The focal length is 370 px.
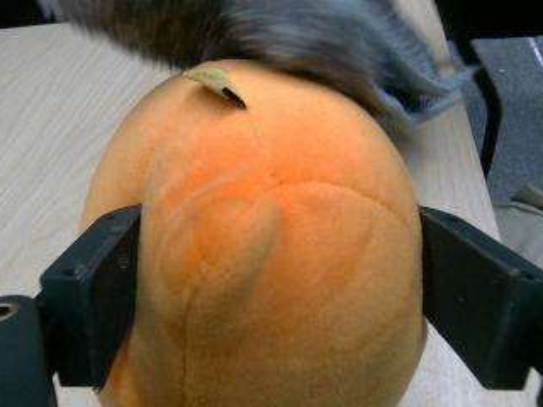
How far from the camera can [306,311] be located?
6.6 centimetres

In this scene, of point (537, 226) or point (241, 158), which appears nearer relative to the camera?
point (241, 158)

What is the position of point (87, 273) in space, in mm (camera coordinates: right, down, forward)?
(-31, 12, 59)

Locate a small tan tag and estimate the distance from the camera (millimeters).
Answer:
[218, 80], 77 millimeters

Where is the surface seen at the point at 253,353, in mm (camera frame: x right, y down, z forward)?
(-3, 27, 66)

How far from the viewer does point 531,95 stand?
126.6 cm

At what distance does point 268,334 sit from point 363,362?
0.019 m

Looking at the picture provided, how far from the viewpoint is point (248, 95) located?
0.253 ft

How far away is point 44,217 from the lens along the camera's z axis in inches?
8.85

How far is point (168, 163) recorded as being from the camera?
76 millimetres

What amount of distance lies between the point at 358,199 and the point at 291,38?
0.171 ft

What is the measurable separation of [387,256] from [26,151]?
0.986 ft

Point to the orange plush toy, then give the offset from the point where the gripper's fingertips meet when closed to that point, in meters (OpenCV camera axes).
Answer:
(265, 246), offset (-0.002, 0.000, -0.050)

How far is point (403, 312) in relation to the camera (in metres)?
0.075

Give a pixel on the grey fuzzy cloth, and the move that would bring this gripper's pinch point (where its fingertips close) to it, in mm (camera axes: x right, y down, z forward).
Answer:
(291, 34), offset (4, -52, -16)

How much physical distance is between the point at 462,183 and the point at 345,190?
0.536 ft

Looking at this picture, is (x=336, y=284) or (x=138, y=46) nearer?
(x=336, y=284)

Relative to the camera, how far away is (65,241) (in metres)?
0.209

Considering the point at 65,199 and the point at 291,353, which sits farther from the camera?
the point at 65,199

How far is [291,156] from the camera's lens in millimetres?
70
